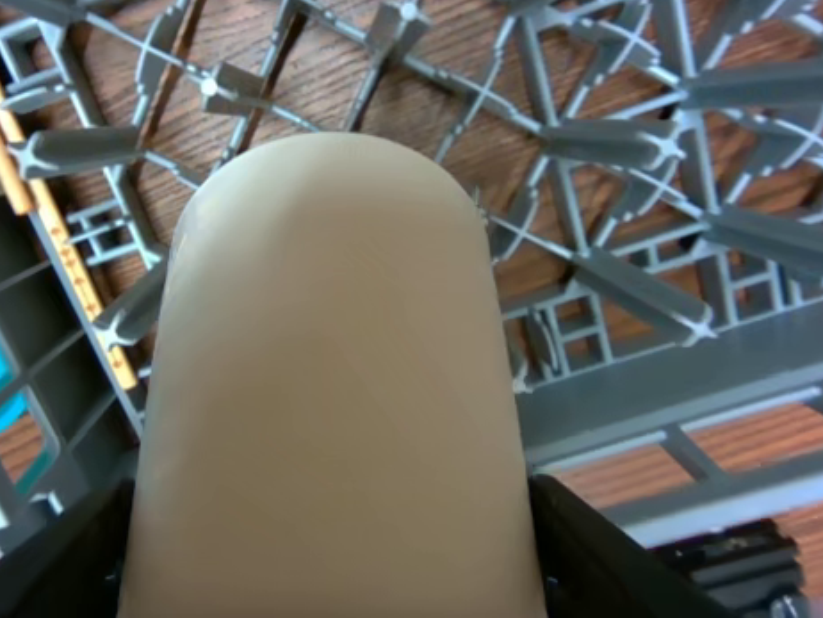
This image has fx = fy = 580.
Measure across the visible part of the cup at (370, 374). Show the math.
Actual span: about 5.7 cm
Edge pixels: (152, 374), (510, 374)
Apparent span = 510 - 152 = 358 px
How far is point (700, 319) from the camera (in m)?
0.16
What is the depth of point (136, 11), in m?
0.22
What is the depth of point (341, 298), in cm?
8.4
